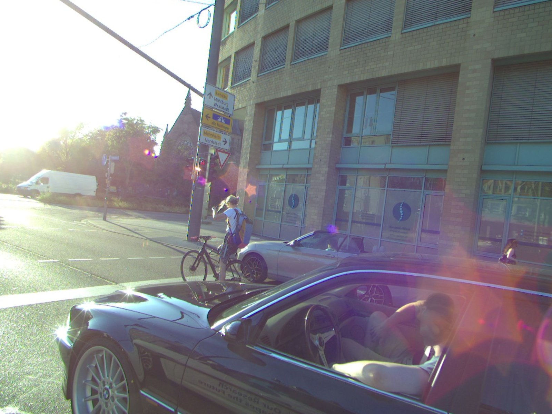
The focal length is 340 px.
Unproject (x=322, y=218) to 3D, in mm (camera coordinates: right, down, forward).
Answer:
(1947, 465, 14395)

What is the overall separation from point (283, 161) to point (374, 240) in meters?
6.32

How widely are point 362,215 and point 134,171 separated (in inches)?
2181

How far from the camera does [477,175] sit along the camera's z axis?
35.4 feet

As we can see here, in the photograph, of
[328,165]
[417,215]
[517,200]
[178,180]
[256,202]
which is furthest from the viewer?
[178,180]

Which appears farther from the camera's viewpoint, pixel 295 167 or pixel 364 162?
pixel 295 167

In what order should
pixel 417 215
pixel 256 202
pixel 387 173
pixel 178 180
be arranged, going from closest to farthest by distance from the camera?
pixel 417 215, pixel 387 173, pixel 256 202, pixel 178 180

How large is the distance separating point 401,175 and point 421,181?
165cm

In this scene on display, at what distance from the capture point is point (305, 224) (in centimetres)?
1621

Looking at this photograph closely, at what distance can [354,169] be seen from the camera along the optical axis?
14355 mm

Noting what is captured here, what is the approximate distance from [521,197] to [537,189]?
232 centimetres

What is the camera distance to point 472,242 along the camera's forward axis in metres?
11.2

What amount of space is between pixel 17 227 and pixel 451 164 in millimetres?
14764

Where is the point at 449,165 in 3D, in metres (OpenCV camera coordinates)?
(5.79, -1.32, 11.44)

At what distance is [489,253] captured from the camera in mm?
10994

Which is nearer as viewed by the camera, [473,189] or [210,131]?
[473,189]

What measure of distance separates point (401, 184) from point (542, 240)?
6.17 meters

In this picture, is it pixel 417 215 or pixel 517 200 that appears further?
pixel 417 215

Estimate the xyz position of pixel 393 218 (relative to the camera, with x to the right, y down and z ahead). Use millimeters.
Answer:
(4545, 431, 13165)

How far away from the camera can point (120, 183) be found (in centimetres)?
6388

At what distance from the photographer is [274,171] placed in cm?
1791

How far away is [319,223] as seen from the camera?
14.4 metres

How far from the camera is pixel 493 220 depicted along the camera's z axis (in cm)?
1109
